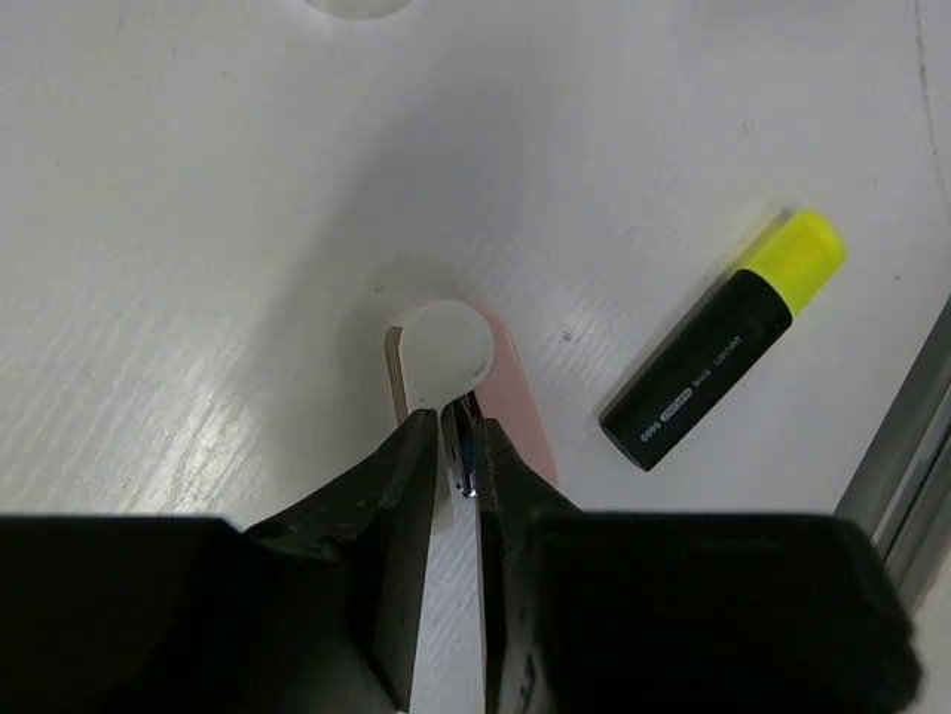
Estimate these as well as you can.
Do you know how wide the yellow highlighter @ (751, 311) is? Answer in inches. 1.0 inches.
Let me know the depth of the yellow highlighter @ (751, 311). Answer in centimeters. 19.2 centimeters.
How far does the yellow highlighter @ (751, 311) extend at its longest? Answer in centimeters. 10.6 centimeters.
